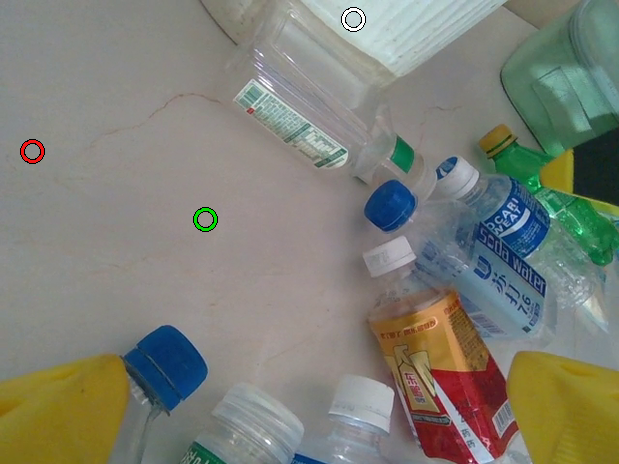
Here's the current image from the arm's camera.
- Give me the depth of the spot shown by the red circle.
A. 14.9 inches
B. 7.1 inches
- B
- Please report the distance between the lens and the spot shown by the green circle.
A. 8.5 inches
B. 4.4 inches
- A
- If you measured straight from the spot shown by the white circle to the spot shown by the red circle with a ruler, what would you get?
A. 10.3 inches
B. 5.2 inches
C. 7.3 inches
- C
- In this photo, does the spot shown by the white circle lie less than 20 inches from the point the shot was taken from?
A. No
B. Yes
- B
